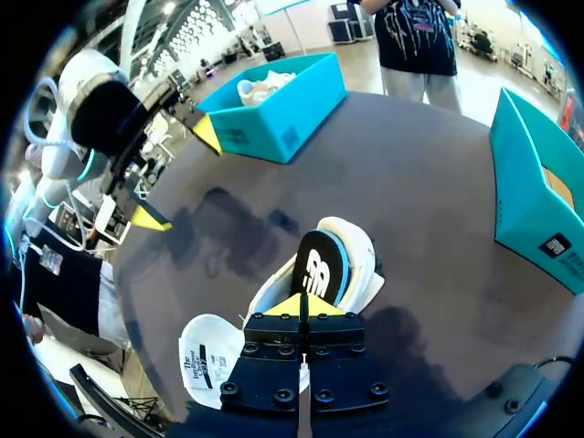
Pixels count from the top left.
The surface at 419,268 is how far from the camera? 8.1 inches, roughly.
Estimate the camera's range to the surface at 434,286. Somewhere near 7.3 inches.
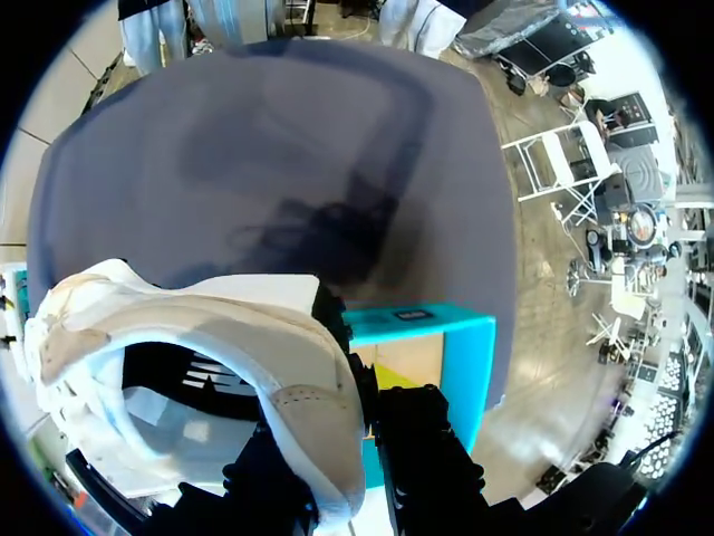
The surface at 449,367 is how far from the camera? 16.6 inches, roughly.
Estimate the camera's range to the surface at 218,200. Somewhere near 13.6 inches.
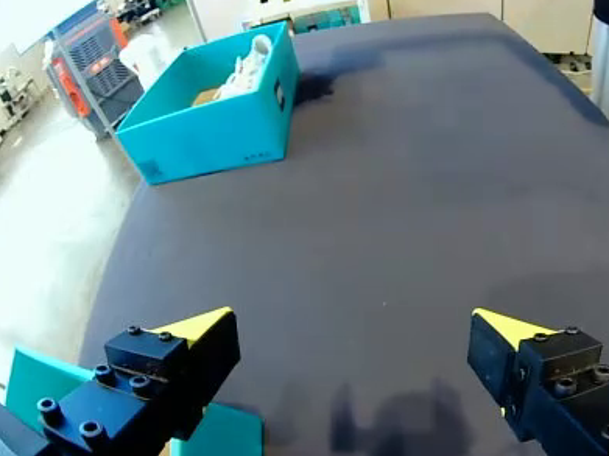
The surface at 341,305 is how far from the camera? 14.7 inches, roughly.
Estimate the camera's range to the surface at 304,73. Somewhere near 29.8 inches.
